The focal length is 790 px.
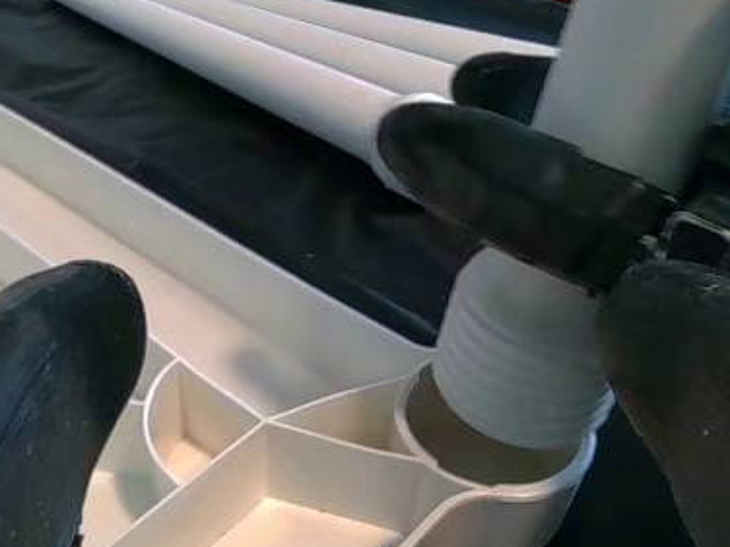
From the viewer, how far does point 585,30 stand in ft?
0.533

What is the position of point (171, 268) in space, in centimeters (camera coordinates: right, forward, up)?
(-7.0, 28.1, 0.2)

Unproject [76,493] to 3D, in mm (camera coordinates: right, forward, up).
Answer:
(-30, 79, -23)

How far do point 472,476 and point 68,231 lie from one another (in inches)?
7.06

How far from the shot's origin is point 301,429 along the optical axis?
0.211 m

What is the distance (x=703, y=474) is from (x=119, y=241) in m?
0.250

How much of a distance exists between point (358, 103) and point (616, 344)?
0.897 ft

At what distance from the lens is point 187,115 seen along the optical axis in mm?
398

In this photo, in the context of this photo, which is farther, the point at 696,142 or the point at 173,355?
the point at 173,355

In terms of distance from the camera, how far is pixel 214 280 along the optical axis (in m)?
0.272

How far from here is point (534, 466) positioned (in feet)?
0.695

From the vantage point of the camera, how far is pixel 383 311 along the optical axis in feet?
0.914

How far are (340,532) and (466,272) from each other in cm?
7.4

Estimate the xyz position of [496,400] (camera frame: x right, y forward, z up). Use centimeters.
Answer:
(3.3, 20.2, -3.2)

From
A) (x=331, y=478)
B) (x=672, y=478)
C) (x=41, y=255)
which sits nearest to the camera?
(x=672, y=478)

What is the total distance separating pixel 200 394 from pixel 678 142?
141 millimetres

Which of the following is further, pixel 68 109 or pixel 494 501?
pixel 68 109

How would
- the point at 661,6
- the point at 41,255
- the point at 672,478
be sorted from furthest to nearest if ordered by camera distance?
the point at 41,255 > the point at 661,6 > the point at 672,478

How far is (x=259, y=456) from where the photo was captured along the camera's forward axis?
0.209 metres

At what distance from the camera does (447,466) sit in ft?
0.695

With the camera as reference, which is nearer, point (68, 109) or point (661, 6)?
point (661, 6)

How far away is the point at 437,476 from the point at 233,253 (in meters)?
0.111

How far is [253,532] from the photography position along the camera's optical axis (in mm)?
200
